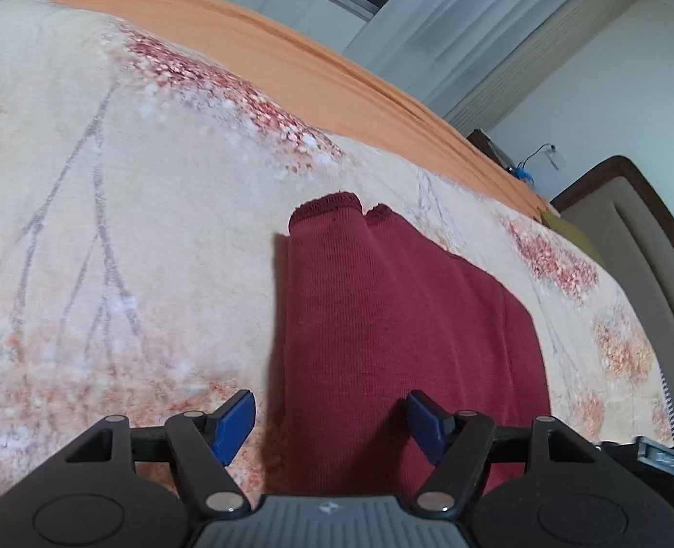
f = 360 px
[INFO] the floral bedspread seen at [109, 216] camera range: 14.8 cm
